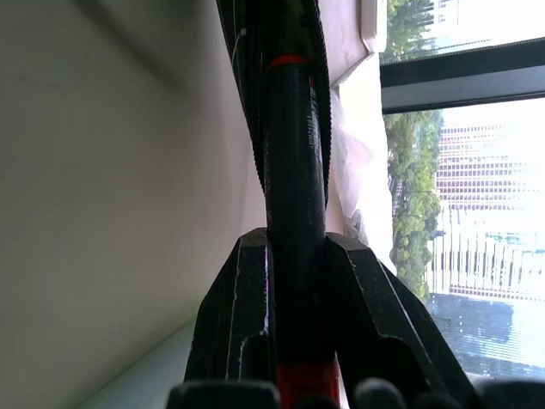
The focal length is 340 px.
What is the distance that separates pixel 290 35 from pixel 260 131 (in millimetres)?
29

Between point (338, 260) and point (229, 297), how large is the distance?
2.9 centimetres

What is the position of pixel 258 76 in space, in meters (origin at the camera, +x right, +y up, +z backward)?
(-0.004, 0.038, -0.099)

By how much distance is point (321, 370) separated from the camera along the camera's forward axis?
77mm

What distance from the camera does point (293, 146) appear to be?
0.092 meters

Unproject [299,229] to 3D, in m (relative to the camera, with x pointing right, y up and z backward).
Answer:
(0.007, -0.006, -0.084)

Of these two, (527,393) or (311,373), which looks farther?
(311,373)

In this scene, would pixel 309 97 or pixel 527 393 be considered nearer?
pixel 527 393

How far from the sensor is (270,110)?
95 mm

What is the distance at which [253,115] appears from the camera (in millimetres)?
100

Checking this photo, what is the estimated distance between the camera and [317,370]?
77mm

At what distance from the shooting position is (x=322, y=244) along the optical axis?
0.087 m

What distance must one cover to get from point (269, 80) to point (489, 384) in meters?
0.085

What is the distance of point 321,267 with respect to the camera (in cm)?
8.3

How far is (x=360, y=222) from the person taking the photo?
1.461ft

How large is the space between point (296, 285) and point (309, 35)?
69mm
